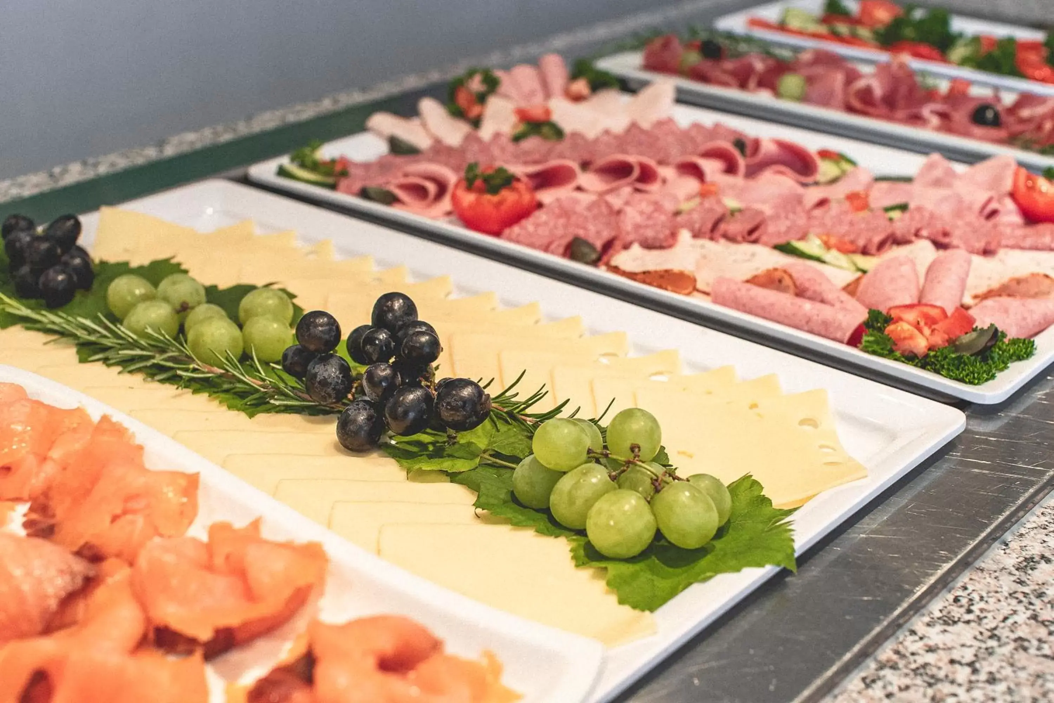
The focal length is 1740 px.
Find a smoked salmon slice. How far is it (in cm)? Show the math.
Location: (225, 586)
Endpoints: (138, 597), (326, 569)
Size in pixels = sqrt((326 - 138)^2 + (597 - 569)^2) = 190 px
Physical size: about 5.9 cm
Depth = focal length * physical size / size in pixels = 1740 * 5.9 / 190 = 54.0 cm
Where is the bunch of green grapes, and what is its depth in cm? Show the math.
Location: (618, 486)
Endpoints: (527, 456), (725, 522)
Size in pixels = sqrt((725 - 527)^2 + (522 - 456)^2) = 209 px
Physical size: about 7.0 cm
Depth = focal length * physical size / size in pixels = 1740 * 7.0 / 209 = 58.3 cm
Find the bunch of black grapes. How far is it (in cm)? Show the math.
Location: (385, 375)
Endpoints: (296, 340), (486, 415)
Size in pixels = sqrt((486 - 296)^2 + (415 - 340)^2) = 204 px
Physical size: about 7.6 cm
Depth = focal length * physical size / size in pixels = 1740 * 7.6 / 204 = 64.8 cm
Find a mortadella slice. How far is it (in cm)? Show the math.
Location: (787, 309)
Endpoints: (711, 289), (856, 327)
Size in pixels = sqrt((856 - 711)^2 + (327 - 289)^2) = 150 px
Physical size: about 6.5 cm
Depth = focal length * physical size / size in pixels = 1740 * 6.5 / 150 = 75.4 cm
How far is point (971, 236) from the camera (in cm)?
86.6
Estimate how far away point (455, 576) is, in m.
0.568
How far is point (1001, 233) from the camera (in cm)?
87.4
